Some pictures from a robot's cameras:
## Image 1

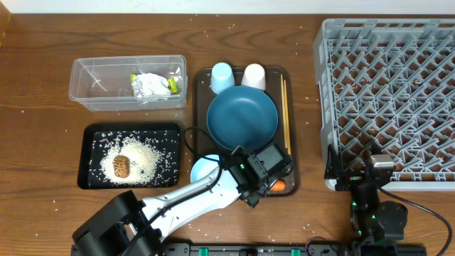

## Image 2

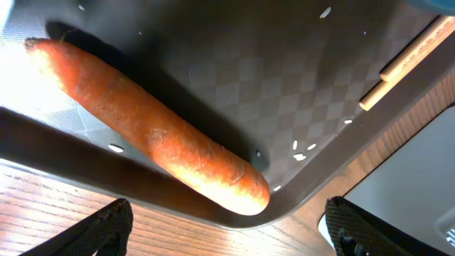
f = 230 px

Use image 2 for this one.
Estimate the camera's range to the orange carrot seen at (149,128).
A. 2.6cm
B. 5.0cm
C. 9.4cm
C
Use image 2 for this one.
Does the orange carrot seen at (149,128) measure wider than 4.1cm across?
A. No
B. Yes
A
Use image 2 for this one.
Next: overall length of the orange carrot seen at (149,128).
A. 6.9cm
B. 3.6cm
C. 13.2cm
C
